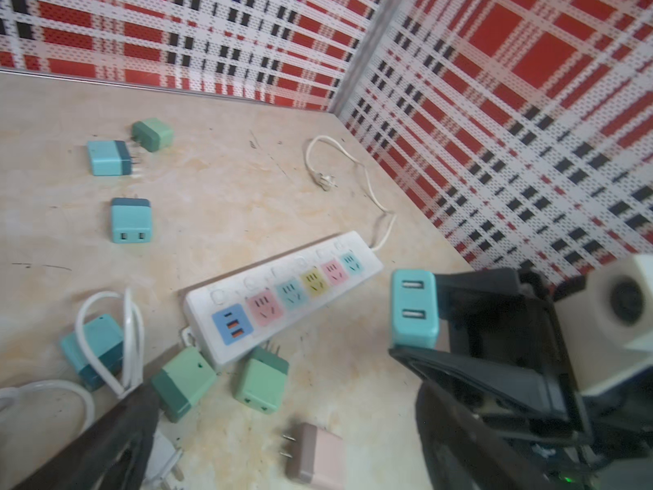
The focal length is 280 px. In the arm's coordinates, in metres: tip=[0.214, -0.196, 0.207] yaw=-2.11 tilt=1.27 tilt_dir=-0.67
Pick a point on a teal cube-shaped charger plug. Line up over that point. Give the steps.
Teal cube-shaped charger plug: at (415, 303)
Spot straight below the gripper: (191, 478)
Error right in the image: about 0.087 m
Error up in the image: about 0.060 m
Image right, in the arm's axes = (cos(yaw), sin(yaw)) = (cos(-2.11), sin(-2.11)) = (-0.513, -0.858)
Image up, in the arm's axes = (-sin(yaw), cos(yaw)) = (0.858, -0.513)
Move = error right * image right + error up * image up = 0.087 * (-0.513, -0.858) + 0.060 * (0.858, -0.513) = (0.007, -0.105) m
New position = tip + move = (0.214, -0.196) + (0.007, -0.105) = (0.221, -0.301) m
Distance to move = sqrt(0.007^2 + (-0.105)^2) = 0.105 m
Lined up to begin with (within 0.02 m)? 0.105 >= 0.02, so no
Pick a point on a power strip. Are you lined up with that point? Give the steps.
Power strip: at (238, 310)
Spot straight below the gripper: (191, 478)
Error right in the image: about 0.015 m
Error up in the image: about 0.129 m
Image right, in the arm's axes = (cos(yaw), sin(yaw)) = (cos(-2.11), sin(-2.11)) = (-0.513, -0.858)
Image up, in the arm's axes = (-sin(yaw), cos(yaw)) = (0.858, -0.513)
Move = error right * image right + error up * image up = 0.015 * (-0.513, -0.858) + 0.129 * (0.858, -0.513) = (0.103, -0.079) m
New position = tip + move = (0.214, -0.196) + (0.103, -0.079) = (0.317, -0.275) m
Distance to move = sqrt(0.103^2 + (-0.079)^2) = 0.130 m
Lined up (within 0.02 m)? 0.130 >= 0.02, so no
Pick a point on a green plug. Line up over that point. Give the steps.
Green plug: at (260, 390)
Spot straight below the gripper: (191, 478)
Error right in the image: about 0.046 m
Error up in the image: about 0.059 m
Image right, in the arm's axes = (cos(yaw), sin(yaw)) = (cos(-2.11), sin(-2.11)) = (-0.513, -0.858)
Image up, in the arm's axes = (-sin(yaw), cos(yaw)) = (0.858, -0.513)
Move = error right * image right + error up * image up = 0.046 * (-0.513, -0.858) + 0.059 * (0.858, -0.513) = (0.027, -0.070) m
New position = tip + move = (0.214, -0.196) + (0.027, -0.070) = (0.241, -0.266) m
Distance to move = sqrt(0.027^2 + (-0.070)^2) = 0.075 m
Lined up to begin with (within 0.02 m)? 0.075 >= 0.02, so no
